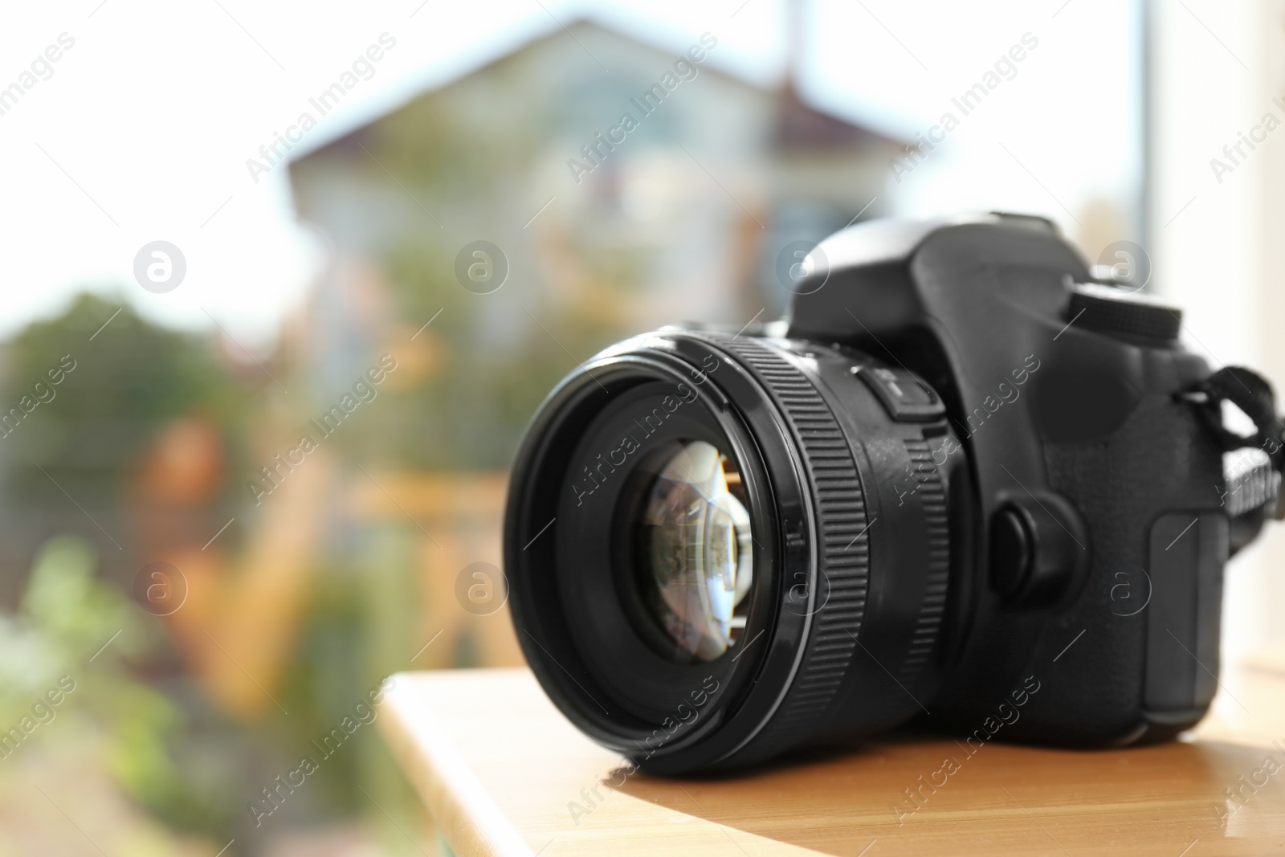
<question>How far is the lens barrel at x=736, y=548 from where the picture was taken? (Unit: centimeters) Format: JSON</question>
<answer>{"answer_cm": 35.3}</answer>
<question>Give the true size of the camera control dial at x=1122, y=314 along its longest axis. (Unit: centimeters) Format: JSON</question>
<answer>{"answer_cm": 2.4}</answer>
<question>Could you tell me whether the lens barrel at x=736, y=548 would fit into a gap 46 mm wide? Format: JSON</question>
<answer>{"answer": false}</answer>
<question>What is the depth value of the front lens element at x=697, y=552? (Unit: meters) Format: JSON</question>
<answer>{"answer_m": 0.362}</answer>
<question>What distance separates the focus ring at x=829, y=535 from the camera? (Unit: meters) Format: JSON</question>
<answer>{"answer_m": 0.338}</answer>
